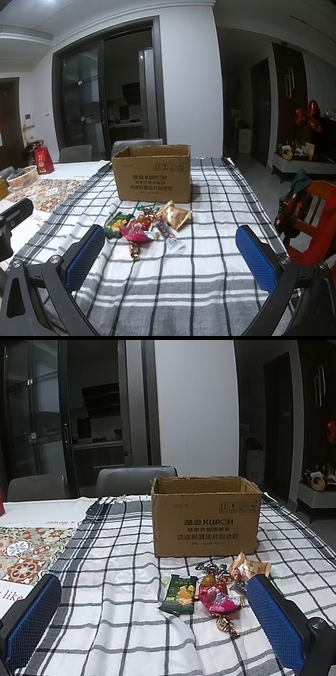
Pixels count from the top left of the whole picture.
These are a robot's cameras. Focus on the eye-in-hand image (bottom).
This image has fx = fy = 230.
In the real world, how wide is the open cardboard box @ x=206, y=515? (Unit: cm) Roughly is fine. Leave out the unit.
23

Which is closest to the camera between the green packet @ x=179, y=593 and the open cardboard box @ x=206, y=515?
green packet

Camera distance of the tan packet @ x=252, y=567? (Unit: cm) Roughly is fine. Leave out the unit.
40

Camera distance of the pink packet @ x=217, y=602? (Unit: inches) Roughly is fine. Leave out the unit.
13

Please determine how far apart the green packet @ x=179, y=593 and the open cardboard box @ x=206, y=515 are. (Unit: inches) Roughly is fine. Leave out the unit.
7

